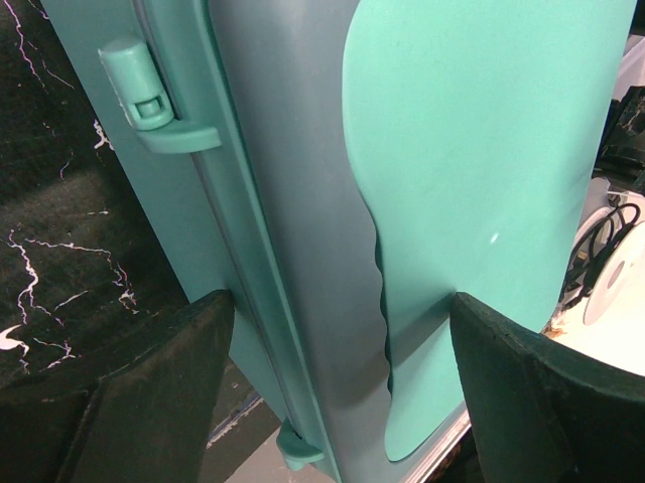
[INFO] point x=370, y=275 depth from viewpoint: 108 mm
[INFO] point x=499, y=414 distance from lens: 97 mm
[INFO] measured depth of point x=587, y=234: 702 mm
[INFO] est. distance point x=128, y=446 to point x=370, y=275: 62 mm
[INFO] camera proximity point x=57, y=232 vs point x=128, y=446: Point x=128, y=446
